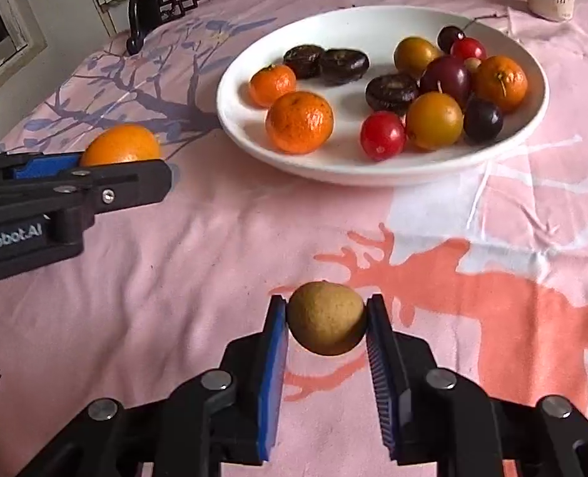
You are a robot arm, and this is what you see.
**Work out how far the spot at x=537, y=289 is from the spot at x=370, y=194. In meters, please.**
Just about 0.115 meters.

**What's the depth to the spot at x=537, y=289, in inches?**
Close to 6.6 inches.

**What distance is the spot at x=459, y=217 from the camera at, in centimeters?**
Estimated at 20.6 centimeters.

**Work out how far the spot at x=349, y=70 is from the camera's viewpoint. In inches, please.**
Depth: 11.3 inches.

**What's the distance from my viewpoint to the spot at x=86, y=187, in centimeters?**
About 11.6 centimeters.

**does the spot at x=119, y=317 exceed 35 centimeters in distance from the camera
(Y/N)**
N

